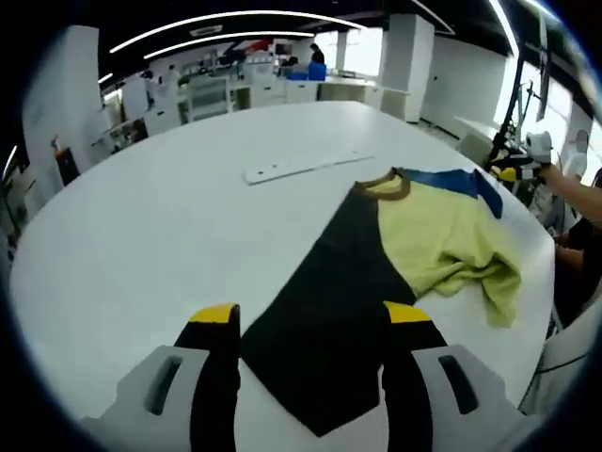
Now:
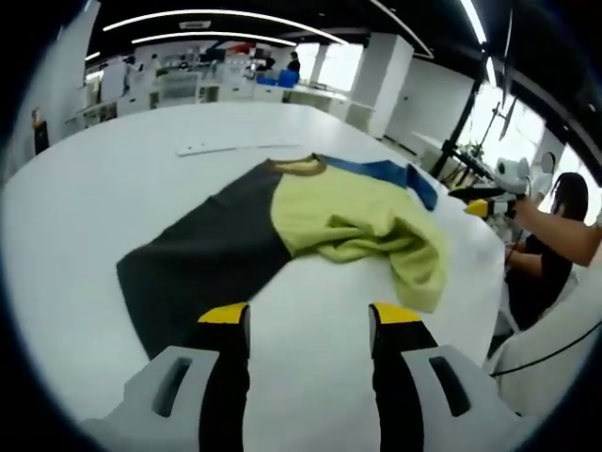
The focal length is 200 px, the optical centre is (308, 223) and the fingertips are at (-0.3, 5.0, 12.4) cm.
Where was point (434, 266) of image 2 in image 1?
[517, 289]
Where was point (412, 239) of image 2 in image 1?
[501, 265]
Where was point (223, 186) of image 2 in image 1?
[325, 225]
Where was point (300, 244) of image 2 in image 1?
[423, 287]
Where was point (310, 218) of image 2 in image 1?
[421, 254]
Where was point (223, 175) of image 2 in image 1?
[316, 208]
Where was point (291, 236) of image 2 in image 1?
[415, 282]
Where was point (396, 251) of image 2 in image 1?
[487, 277]
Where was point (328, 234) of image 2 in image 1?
[442, 272]
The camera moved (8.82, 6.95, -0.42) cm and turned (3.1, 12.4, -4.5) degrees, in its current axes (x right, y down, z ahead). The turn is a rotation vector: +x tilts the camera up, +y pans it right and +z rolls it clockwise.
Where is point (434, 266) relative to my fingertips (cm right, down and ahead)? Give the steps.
Match in image 1: (517, 289)
Lens distortion: too large to triangulate
Depth ≈ 19.5 cm
Right of the camera ≈ 14.5 cm
Down from the camera ≈ 4.9 cm
Offset = (right, down, depth) - fingertips = (14.5, 4.9, 19.5) - (-0.3, 5.0, 12.4) = (14.8, -0.1, 7.1) cm
Between the fingers? no
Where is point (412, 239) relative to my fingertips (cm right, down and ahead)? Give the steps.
Match in image 1: (501, 265)
Lens distortion: too large to triangulate
Depth ≈ 22.3 cm
Right of the camera ≈ 12.8 cm
Down from the camera ≈ 2.0 cm
Offset = (right, down, depth) - fingertips = (12.8, 2.0, 22.3) - (-0.3, 5.0, 12.4) = (13.1, -3.0, 9.9) cm
Between the fingers? no
